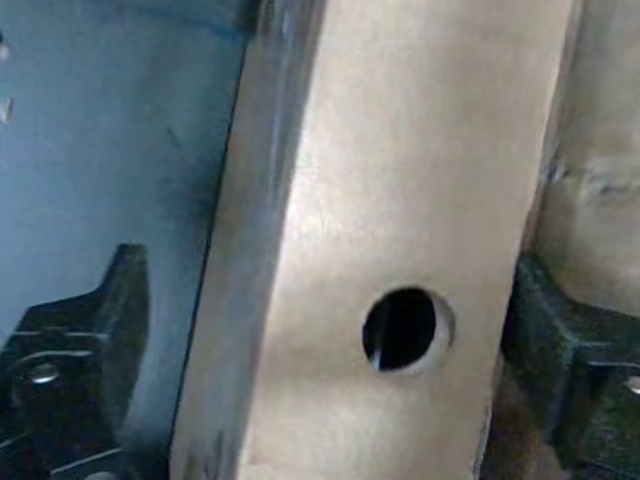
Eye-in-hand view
What margin of depth does the spot at [24, 9] have over the spot at [94, 455]? 171 mm.
What's the z-distance of the spot at [123, 48] from the camera? 272 mm.
Could you estimate how far the spot at [53, 113] is from the camera? 271 mm.
